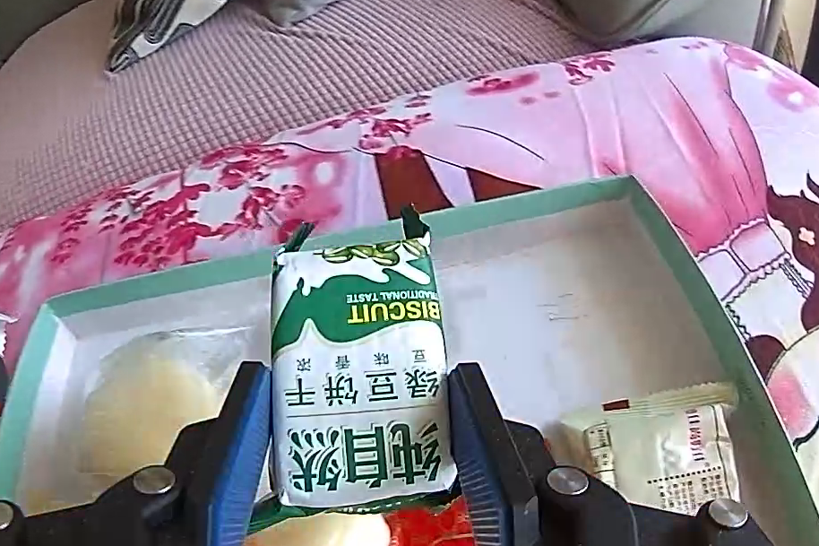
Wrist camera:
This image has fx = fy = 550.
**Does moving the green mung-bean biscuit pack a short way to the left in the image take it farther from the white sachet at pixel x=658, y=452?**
yes

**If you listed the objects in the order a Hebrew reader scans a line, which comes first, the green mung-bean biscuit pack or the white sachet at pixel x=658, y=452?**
the white sachet

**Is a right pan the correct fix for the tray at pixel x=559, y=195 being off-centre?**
yes

